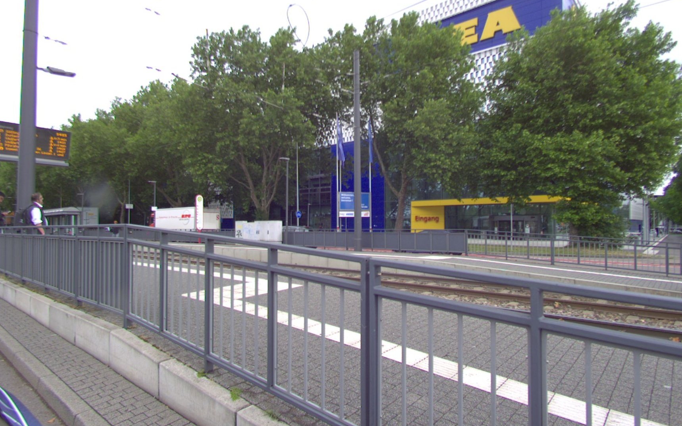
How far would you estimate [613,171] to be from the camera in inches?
960

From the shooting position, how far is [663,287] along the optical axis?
342 inches

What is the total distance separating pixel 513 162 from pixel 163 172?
45.9 meters

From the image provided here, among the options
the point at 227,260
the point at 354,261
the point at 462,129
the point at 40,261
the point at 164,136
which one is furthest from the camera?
the point at 164,136

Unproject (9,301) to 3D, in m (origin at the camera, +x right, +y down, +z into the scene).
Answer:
(-5.33, 1.38, 6.22)

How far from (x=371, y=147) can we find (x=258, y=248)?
18.3 meters

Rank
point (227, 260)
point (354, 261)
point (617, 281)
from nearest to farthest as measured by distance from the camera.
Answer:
point (617, 281) < point (354, 261) < point (227, 260)

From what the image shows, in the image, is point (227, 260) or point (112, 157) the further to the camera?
point (112, 157)

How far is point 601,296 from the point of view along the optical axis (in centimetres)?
852

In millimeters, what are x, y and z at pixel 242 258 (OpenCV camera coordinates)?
(-4559, 2048, 18131)

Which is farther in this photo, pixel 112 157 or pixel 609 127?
pixel 112 157

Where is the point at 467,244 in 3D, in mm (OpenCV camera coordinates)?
(4618, 1124, 14585)

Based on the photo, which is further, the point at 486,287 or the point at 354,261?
the point at 354,261

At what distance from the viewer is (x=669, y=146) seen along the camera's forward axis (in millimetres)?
24497

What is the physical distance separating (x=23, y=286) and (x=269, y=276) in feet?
23.2

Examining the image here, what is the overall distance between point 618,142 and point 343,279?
2484 centimetres

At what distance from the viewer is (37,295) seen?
549 cm

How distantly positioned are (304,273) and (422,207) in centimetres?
4546

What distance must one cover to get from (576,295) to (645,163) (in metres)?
22.4

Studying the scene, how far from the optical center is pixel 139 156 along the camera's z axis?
43715 millimetres

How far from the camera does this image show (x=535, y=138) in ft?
87.9

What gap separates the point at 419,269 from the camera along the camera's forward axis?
12.3 metres

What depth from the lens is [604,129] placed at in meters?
27.8
